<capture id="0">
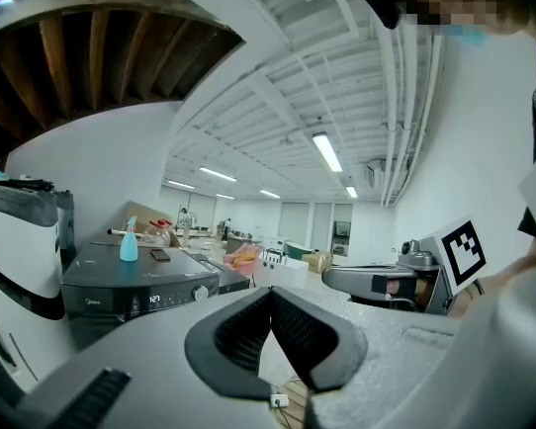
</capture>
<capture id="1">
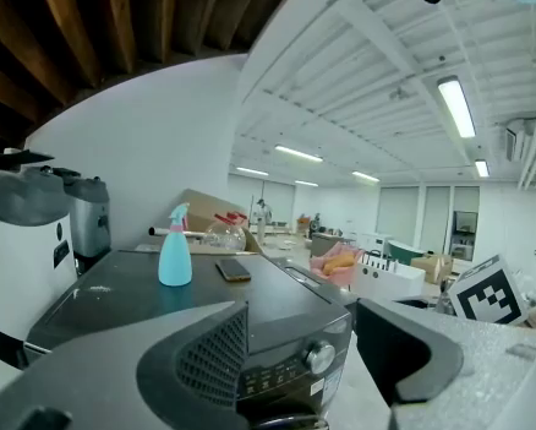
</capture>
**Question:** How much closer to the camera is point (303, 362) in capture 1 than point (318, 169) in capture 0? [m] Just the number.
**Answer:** 3.32

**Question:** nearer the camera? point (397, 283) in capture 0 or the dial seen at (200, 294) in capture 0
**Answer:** point (397, 283) in capture 0

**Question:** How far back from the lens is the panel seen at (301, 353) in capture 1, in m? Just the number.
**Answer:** 0.29

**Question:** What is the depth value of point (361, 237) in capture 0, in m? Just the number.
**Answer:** 4.80

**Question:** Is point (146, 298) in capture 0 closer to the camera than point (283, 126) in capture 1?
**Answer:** yep

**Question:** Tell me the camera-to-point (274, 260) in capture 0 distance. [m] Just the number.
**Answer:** 3.35

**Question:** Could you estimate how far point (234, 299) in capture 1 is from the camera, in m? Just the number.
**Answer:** 0.41

